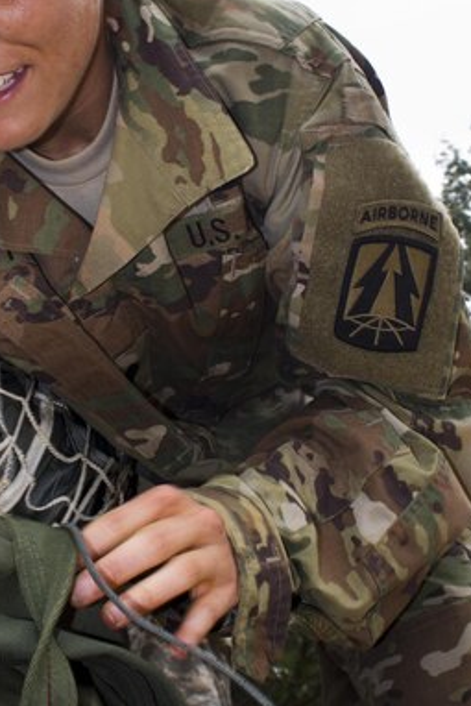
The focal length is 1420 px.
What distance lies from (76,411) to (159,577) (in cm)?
61

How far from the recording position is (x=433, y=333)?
5.29 ft

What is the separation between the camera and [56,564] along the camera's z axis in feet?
3.74

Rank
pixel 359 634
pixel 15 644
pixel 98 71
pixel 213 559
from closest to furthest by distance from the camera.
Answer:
pixel 15 644, pixel 213 559, pixel 359 634, pixel 98 71

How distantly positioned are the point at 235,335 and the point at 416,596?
42cm

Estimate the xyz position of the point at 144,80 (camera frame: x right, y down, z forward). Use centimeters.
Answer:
(-11, -34, 174)

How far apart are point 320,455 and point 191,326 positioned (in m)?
0.38

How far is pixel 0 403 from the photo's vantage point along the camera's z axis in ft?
5.42

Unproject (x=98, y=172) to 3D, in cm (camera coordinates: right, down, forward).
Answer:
(-17, -23, 179)

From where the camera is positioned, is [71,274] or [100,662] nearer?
[100,662]

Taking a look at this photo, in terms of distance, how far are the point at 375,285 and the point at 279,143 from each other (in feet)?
0.76

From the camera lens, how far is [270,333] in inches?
75.1

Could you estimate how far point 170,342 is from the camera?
6.07ft

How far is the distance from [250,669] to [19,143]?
0.67 m

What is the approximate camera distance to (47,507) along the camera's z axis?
160cm

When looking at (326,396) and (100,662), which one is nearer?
(100,662)

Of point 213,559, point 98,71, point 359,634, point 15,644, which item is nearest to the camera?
point 15,644

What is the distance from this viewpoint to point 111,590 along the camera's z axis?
1.11 meters

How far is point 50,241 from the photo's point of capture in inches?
69.3

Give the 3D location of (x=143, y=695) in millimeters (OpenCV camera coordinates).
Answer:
(-73, 268, 1119)

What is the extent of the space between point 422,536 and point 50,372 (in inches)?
19.9

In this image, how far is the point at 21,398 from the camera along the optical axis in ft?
5.48
